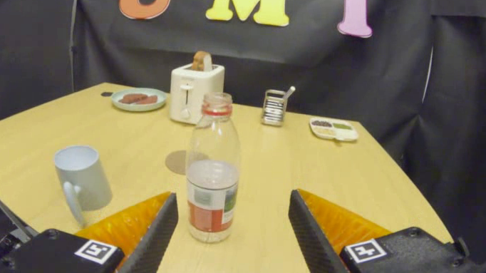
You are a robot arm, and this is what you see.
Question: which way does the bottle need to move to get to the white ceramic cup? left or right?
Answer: left

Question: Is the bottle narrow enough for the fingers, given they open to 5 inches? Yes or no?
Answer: yes

